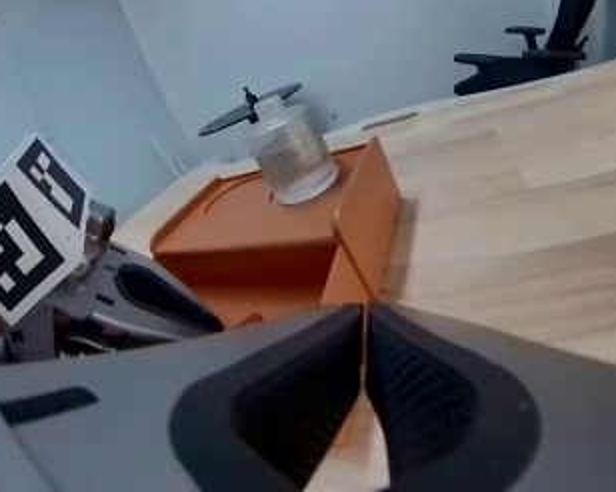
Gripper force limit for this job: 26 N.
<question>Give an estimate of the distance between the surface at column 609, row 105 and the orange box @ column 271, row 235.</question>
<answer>446 millimeters</answer>
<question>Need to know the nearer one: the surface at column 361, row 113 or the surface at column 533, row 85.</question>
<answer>The surface at column 533, row 85</answer>
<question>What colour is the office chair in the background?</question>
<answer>The office chair is black.</answer>
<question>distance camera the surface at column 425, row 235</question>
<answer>269 millimeters</answer>
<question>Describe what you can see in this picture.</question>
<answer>Past my dark gripper fingers, an orange box-like holder with a clear container on top sits on a light wooden surface, with another gripper and black-and-white markers to the left and an office chair in the background.</answer>
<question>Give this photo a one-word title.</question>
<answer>Workbench</answer>
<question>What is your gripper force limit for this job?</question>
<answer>My gripper force limit for this job is 26 N.</answer>
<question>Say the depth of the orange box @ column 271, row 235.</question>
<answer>255 millimeters</answer>
